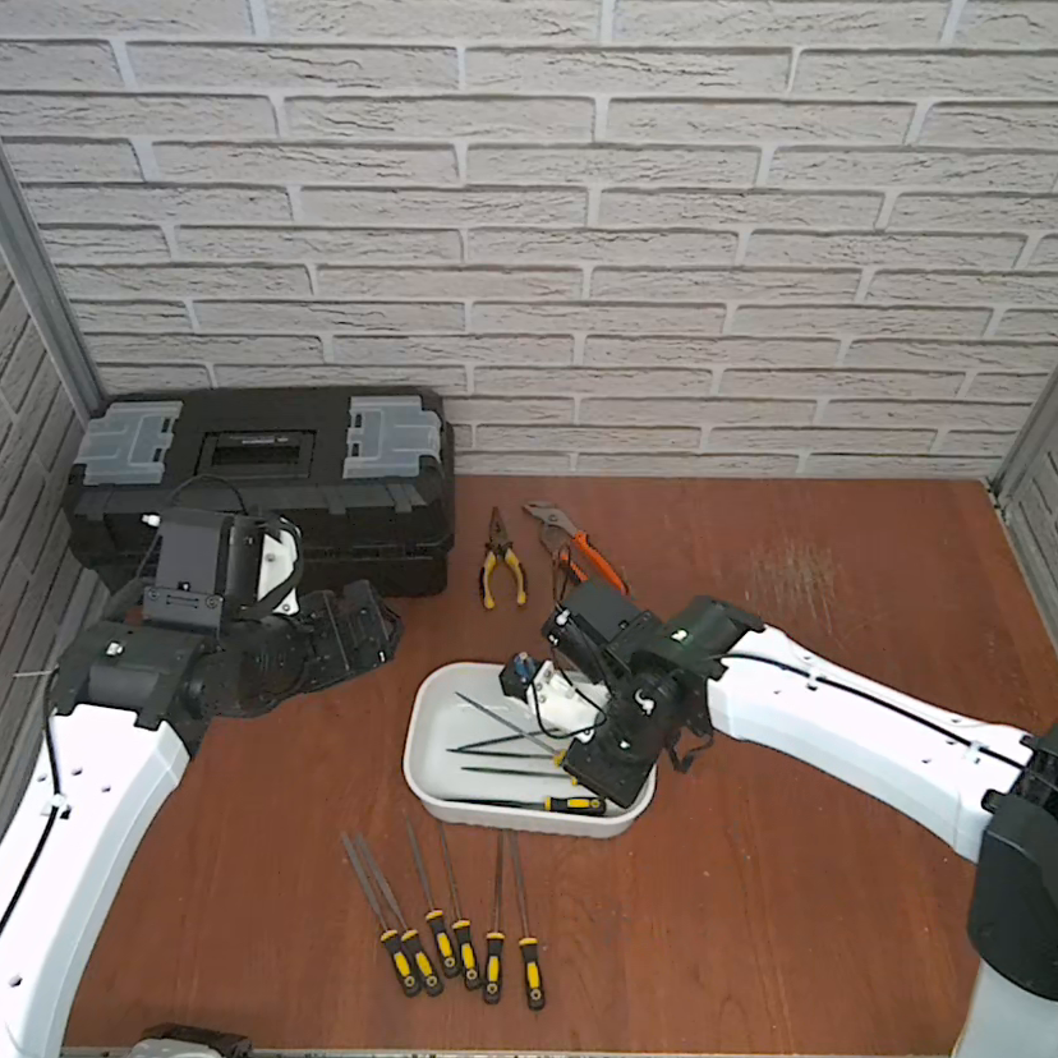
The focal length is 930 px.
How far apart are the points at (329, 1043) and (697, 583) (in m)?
0.637
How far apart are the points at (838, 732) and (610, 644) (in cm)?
18.2
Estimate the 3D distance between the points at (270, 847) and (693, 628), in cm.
51.8
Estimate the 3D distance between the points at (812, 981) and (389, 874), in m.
0.403
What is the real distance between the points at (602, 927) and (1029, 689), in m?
0.558
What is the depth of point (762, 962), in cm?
85.0
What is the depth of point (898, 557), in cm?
115.4
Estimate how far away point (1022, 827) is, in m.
0.460
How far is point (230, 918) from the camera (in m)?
0.875
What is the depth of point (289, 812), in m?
0.934
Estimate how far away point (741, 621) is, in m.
0.613
